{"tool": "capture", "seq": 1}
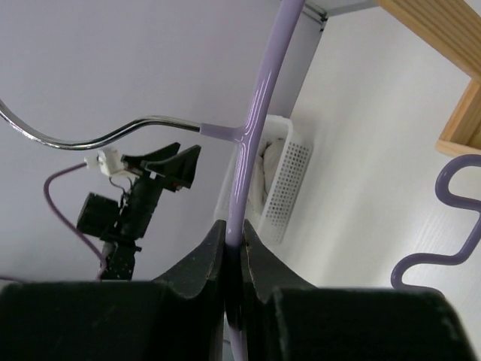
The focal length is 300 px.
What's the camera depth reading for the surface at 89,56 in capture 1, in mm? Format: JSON {"estimate_mm": 692}
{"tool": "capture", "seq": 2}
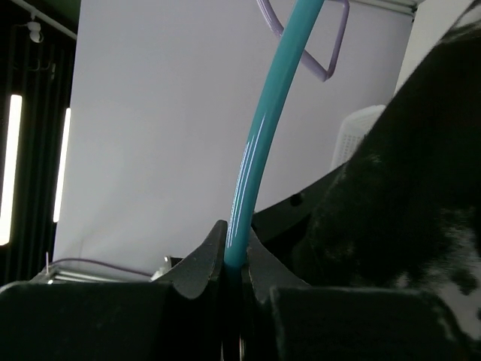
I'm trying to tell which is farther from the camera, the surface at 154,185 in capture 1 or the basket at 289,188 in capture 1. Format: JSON {"estimate": "basket at 289,188 in capture 1"}
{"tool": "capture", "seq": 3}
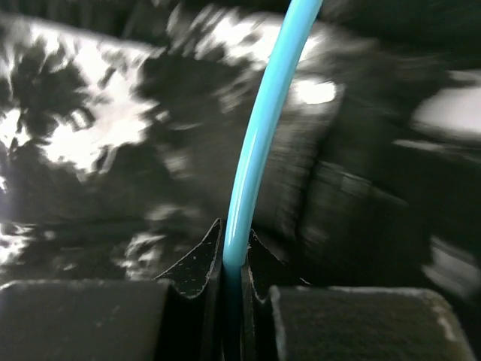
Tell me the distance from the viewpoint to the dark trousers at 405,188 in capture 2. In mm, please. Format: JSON {"estimate_mm": 124}
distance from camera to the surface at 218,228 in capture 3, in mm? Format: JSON {"estimate_mm": 126}
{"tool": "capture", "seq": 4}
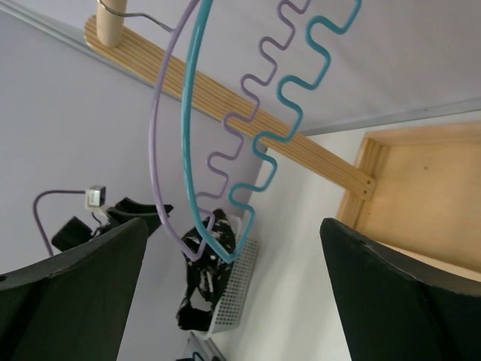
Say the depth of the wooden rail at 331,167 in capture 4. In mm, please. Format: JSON {"estimate_mm": 561}
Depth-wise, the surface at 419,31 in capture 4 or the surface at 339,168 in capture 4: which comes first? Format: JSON {"estimate": "surface at 419,31 in capture 4"}
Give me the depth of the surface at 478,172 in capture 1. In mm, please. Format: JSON {"estimate_mm": 413}
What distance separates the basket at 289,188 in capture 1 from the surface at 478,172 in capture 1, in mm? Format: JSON {"estimate_mm": 377}
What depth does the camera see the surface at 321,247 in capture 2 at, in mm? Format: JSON {"estimate_mm": 146}
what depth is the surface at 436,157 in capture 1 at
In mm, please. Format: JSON {"estimate_mm": 469}
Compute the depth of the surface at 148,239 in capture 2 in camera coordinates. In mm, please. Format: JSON {"estimate_mm": 972}
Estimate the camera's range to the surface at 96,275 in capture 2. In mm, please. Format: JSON {"estimate_mm": 977}
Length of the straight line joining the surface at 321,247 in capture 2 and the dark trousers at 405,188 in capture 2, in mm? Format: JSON {"estimate_mm": 48}
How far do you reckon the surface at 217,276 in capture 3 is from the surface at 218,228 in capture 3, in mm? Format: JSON {"estimate_mm": 45}
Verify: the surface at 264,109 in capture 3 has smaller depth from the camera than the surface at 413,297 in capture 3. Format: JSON {"estimate": false}
